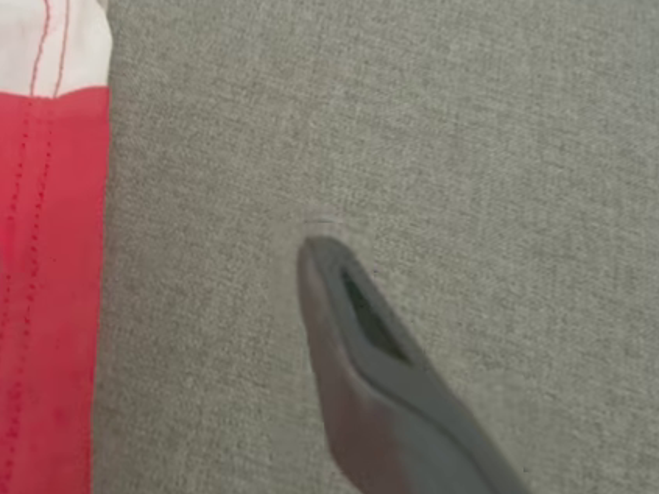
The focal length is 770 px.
1. What's the range from the camera to point (637, 368)? (in inches) A rough figure will do.
7 in
2. How far is point (156, 21) from point (106, 290)? (in inches) A rough figure will do.
3 in
3. Checking: how far is point (410, 92) from my camera right now? (in inches) A rough figure will do.
8 in
